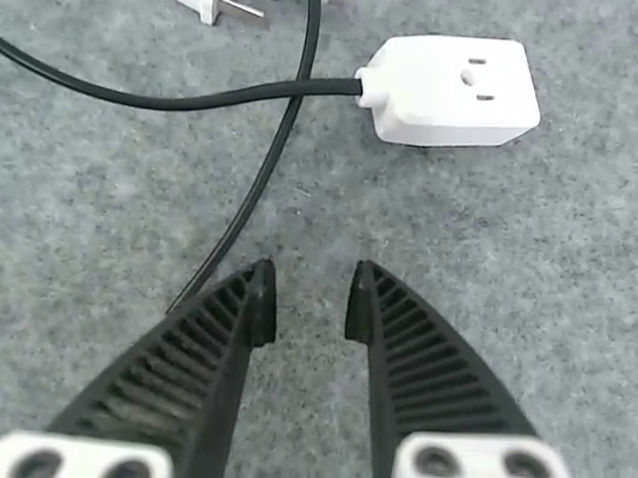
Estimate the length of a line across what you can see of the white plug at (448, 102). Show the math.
Physical size ≈ 3.3 cm
Edges: (448, 37), (448, 146)
Apparent size = 146 − 37 = 109 px
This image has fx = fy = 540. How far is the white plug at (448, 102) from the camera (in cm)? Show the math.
Depth = focal length × physical size / apparent size = 540 × 3.3 / 109 = 16.3 cm
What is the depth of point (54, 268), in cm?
14.6
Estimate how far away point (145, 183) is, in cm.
15.6
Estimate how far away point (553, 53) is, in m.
0.199
